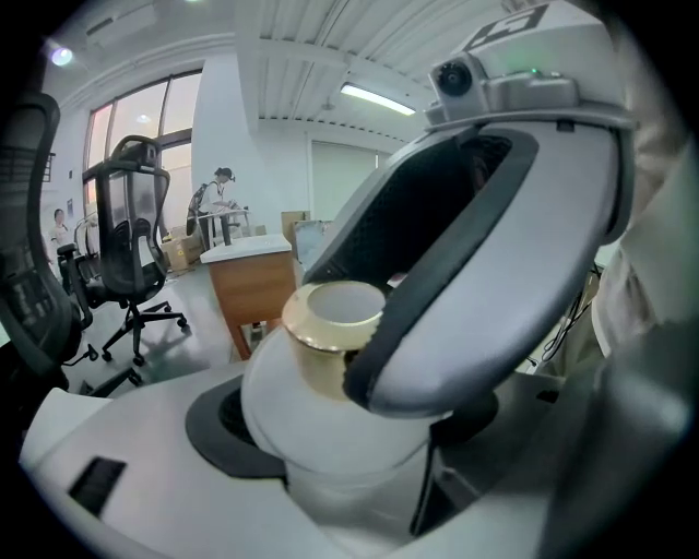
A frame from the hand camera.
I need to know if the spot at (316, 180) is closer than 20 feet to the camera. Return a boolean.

true

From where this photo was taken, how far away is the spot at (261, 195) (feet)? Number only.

9.6

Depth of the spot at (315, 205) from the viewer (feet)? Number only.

11.7

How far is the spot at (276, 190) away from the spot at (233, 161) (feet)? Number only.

3.6

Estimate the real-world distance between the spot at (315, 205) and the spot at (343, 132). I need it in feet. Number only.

6.3

